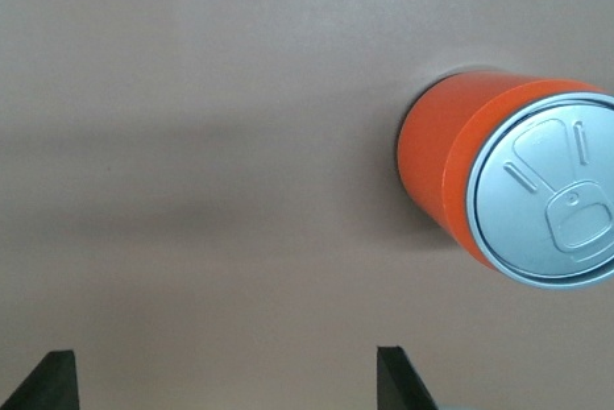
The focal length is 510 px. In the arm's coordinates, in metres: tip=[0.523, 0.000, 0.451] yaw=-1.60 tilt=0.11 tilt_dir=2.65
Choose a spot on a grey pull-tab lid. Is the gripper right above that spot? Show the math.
Grey pull-tab lid: at (569, 193)
Going straight down, the gripper lands at: (266, 139)
Error right in the image ≈ 0.250 m
Error up in the image ≈ -0.015 m
Image right, in the arm's axes = (cos(yaw), sin(yaw)) = (cos(-1.60), sin(-1.60)) = (-0.029, -1.000)
Image up, in the arm's axes = (-sin(yaw), cos(yaw)) = (1.000, -0.029)
Move = error right × image right + error up × image up = 0.250 × (-0.029, -1.000) + (-0.015) × (1.000, -0.029) = (-0.022, -0.250) m
New position = tip + move = (0.523, 0.000) + (-0.022, -0.250) = (0.501, -0.250) m
Distance to move = √((-0.022)² + (-0.250)²) = 0.251 m
Lined up (within 0.02 m)? 0.251 ≥ 0.02, so no
